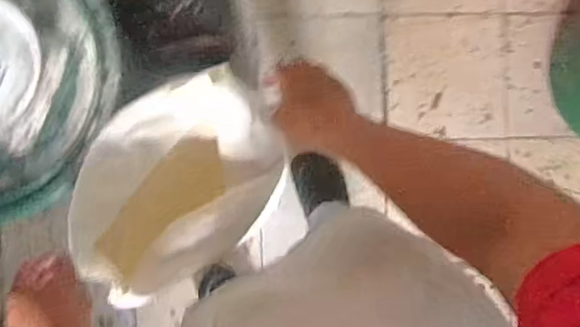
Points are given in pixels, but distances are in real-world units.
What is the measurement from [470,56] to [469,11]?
10.9 centimetres

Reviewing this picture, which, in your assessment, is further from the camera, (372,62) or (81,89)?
(372,62)

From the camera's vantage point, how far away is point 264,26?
1.434 metres

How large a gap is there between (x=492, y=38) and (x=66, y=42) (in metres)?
1.037

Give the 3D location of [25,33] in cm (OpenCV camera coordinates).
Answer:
(-35.4, -17.4, 78.0)

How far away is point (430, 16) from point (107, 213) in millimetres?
964

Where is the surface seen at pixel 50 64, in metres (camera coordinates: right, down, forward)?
(-0.347, -0.143, 0.844)

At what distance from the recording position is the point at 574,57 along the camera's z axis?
5.270 ft

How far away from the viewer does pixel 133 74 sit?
114.5 centimetres

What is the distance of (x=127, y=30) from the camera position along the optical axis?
3.717ft

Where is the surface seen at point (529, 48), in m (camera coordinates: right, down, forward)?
(0.603, -0.290, 1.467)

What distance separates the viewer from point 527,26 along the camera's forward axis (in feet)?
4.809

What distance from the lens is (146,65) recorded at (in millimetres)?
1141

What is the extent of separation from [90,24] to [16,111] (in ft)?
0.531

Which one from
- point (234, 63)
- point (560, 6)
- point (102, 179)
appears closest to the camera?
point (102, 179)

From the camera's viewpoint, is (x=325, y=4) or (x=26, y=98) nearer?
(x=26, y=98)

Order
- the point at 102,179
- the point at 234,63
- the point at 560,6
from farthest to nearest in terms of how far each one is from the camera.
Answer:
the point at 560,6, the point at 234,63, the point at 102,179

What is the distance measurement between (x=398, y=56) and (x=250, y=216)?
734 mm

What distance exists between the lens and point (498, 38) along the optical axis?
145.7cm

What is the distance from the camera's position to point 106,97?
850 millimetres

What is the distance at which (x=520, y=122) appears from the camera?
4.823 ft

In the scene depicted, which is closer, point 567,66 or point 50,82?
point 50,82

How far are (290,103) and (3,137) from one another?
0.455 m
